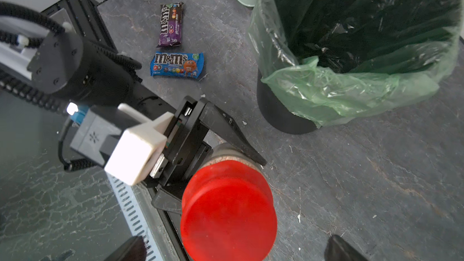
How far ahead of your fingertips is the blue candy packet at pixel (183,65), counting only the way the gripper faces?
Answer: 410 millimeters.
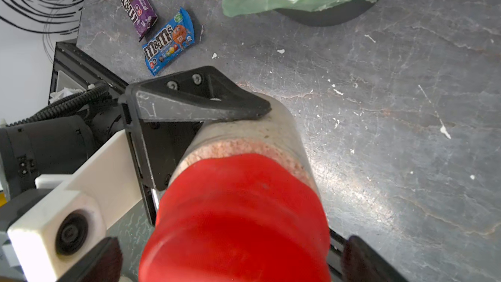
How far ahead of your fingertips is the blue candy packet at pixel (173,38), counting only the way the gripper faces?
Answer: 384 millimeters.
